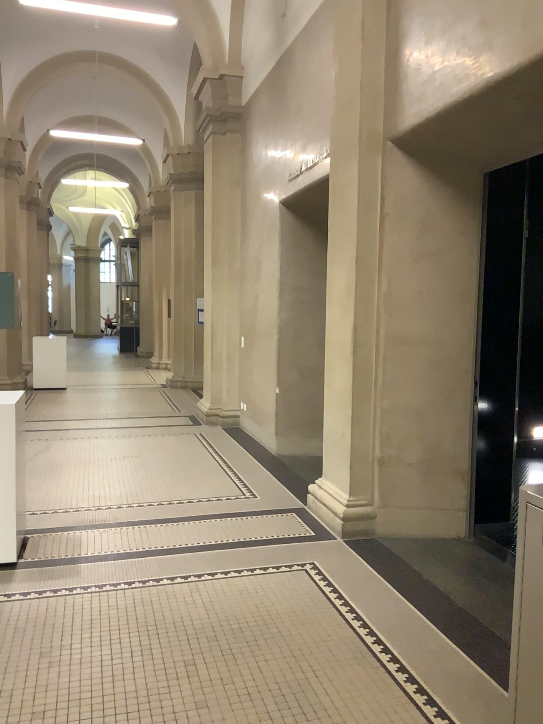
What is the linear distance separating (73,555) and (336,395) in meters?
2.11

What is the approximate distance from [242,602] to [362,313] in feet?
6.82

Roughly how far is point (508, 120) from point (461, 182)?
0.88 metres

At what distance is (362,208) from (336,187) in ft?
1.12

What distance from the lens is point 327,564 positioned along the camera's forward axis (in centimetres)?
385

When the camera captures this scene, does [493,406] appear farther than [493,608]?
Yes

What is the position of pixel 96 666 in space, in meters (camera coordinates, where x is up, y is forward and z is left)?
(-1.33, 2.74, 0.76)

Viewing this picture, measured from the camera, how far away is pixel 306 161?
478 centimetres

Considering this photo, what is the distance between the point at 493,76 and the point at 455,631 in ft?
8.99

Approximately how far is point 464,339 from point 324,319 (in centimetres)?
108

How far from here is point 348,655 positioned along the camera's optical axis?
2860 mm

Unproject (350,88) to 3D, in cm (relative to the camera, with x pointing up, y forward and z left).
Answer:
(194, 439, -56)

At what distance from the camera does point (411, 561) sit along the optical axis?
3.92m

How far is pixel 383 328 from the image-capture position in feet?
14.3

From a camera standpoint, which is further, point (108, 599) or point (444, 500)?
point (444, 500)

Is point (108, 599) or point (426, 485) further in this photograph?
point (426, 485)

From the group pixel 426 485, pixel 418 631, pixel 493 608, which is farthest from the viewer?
pixel 426 485

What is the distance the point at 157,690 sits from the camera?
259 cm

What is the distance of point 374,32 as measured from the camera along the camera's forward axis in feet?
13.8

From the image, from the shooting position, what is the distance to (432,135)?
3788 millimetres

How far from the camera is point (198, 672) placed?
271 centimetres

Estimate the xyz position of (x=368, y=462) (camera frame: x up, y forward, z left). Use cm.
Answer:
(-71, 442, -69)

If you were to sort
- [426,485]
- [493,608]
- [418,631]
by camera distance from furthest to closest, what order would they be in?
1. [426,485]
2. [493,608]
3. [418,631]
